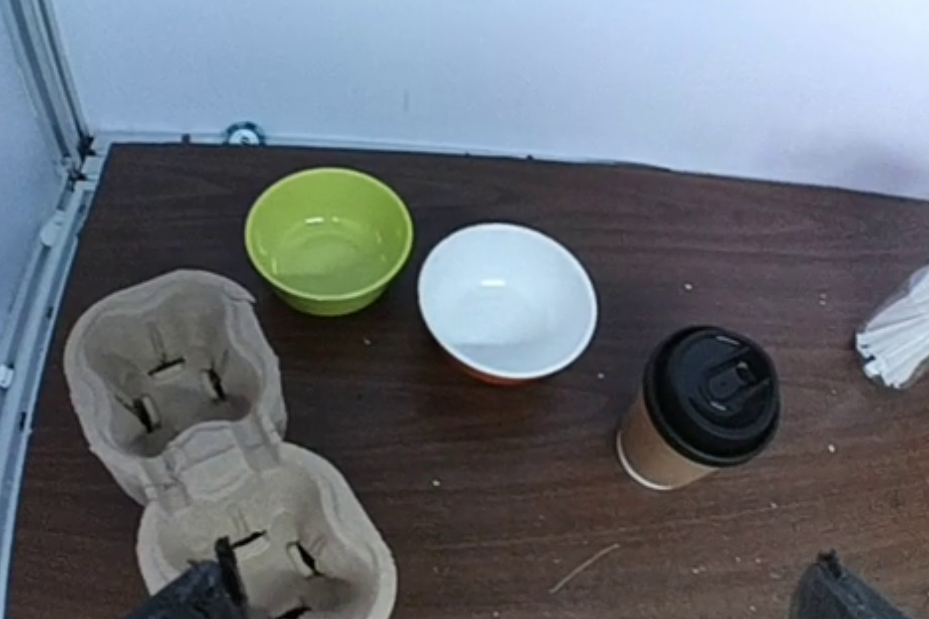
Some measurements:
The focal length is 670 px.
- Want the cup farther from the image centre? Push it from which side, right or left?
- Left
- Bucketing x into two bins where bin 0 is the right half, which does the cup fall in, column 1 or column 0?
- Column 0
